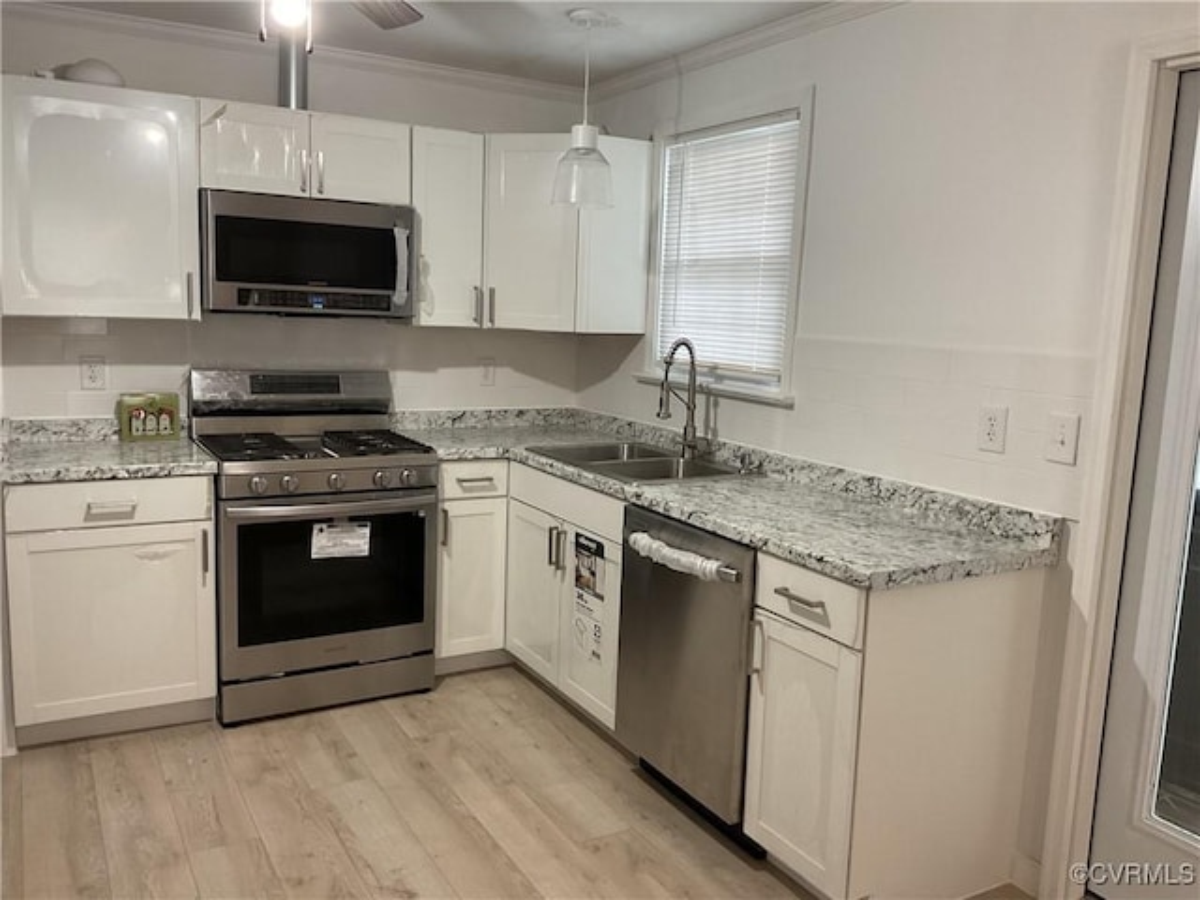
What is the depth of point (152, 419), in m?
3.549
